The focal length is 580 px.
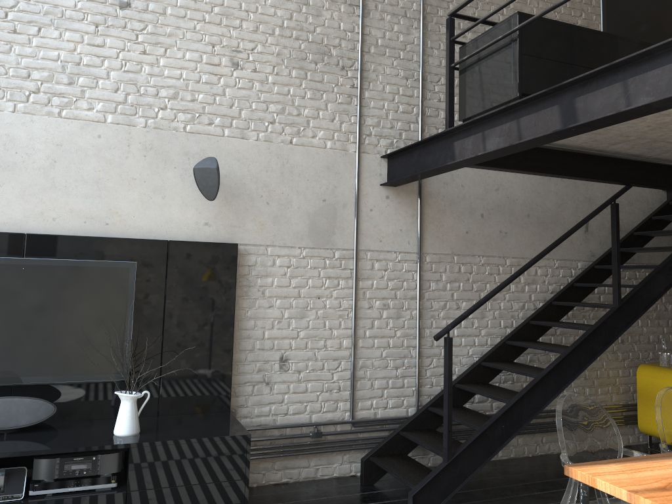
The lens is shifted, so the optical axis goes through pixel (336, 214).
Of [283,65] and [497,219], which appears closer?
[283,65]

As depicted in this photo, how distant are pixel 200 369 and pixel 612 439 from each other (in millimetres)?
2556

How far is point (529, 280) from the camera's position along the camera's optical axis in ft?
17.1

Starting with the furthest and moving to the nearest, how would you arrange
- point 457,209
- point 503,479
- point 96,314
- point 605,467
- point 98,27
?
point 457,209 → point 503,479 → point 98,27 → point 96,314 → point 605,467

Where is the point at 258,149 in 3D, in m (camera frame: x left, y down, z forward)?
(0.59, -0.49, 4.37)

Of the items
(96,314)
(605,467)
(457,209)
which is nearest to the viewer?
(605,467)

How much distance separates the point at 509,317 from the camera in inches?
201

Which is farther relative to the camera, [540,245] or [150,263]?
[540,245]

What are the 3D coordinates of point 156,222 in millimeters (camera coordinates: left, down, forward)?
(1252, 60, 4052)

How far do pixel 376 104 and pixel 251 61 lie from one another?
107 centimetres

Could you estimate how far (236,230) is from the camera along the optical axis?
168 inches

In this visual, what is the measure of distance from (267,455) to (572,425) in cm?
221

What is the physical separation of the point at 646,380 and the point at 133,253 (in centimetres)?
463

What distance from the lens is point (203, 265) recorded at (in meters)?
4.06

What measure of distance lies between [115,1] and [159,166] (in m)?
1.20

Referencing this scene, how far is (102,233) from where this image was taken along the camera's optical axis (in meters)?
3.91

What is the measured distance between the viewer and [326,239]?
4518 millimetres

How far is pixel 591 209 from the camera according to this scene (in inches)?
219

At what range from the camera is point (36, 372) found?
11.7ft

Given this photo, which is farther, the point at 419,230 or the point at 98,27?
the point at 419,230

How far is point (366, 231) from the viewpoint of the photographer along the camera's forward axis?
4652 mm

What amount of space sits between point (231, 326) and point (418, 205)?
182 centimetres

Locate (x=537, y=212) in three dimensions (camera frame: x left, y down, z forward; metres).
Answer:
(-1.84, -0.02, 5.32)
